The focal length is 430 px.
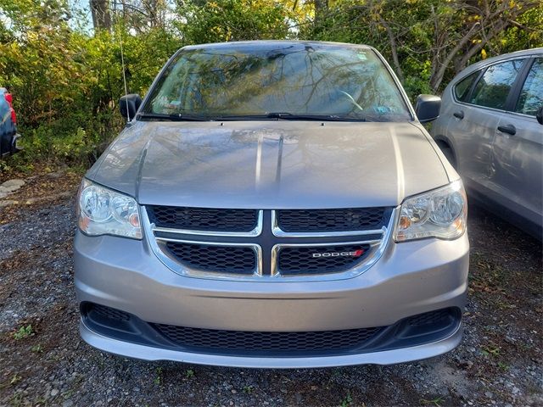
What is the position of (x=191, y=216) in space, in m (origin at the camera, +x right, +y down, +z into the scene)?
(-0.35, 0.06, 1.90)

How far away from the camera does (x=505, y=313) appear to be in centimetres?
286

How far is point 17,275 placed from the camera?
130 inches

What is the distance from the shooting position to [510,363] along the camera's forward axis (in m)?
2.40

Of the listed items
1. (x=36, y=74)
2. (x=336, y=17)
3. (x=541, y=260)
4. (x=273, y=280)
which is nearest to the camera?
(x=273, y=280)

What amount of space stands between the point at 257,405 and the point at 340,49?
8.56 ft

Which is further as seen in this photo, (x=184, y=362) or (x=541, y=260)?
(x=541, y=260)

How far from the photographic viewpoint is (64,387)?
2193 millimetres

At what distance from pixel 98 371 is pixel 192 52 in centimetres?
246

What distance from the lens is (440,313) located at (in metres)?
2.02

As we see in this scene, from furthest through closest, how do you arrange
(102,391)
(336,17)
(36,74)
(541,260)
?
(336,17)
(36,74)
(541,260)
(102,391)

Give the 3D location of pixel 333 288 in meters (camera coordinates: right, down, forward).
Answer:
(0.26, 0.35, 1.80)

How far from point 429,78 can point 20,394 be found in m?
6.95

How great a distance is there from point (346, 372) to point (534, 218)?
1907mm

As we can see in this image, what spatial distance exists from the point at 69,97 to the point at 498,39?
6.64m

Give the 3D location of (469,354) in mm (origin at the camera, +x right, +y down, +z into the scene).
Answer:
(1122, 857, 2457)

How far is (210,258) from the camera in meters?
1.89

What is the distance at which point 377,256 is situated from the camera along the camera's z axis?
186 cm

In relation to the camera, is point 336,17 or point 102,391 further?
point 336,17

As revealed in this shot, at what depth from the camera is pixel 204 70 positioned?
10.7 ft

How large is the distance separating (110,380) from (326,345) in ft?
3.78

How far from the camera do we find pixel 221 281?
72.0 inches

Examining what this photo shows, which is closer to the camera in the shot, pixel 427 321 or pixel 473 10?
pixel 427 321
